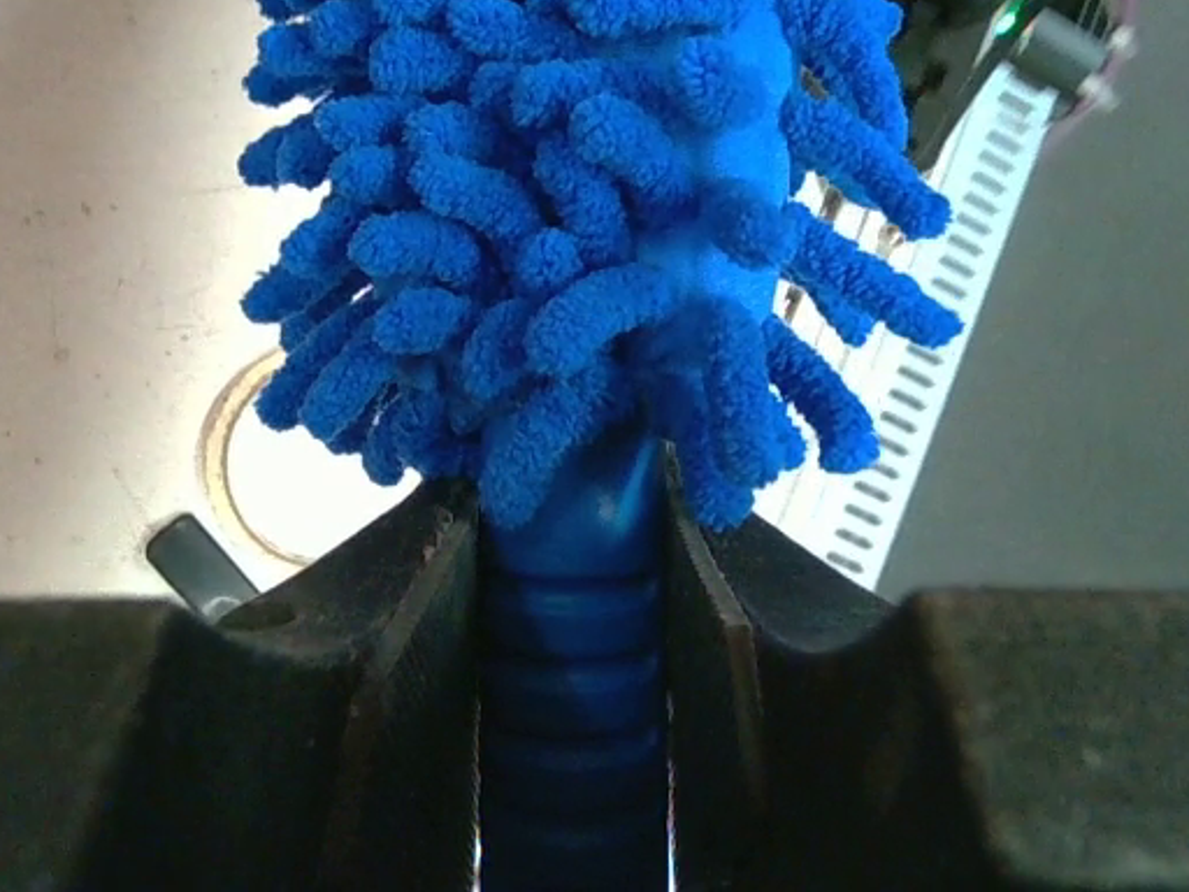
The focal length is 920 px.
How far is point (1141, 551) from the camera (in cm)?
42.7
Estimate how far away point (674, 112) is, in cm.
10.2
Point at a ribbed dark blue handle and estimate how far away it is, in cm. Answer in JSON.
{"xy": [574, 779], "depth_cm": 10.5}
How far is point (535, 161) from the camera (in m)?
0.104
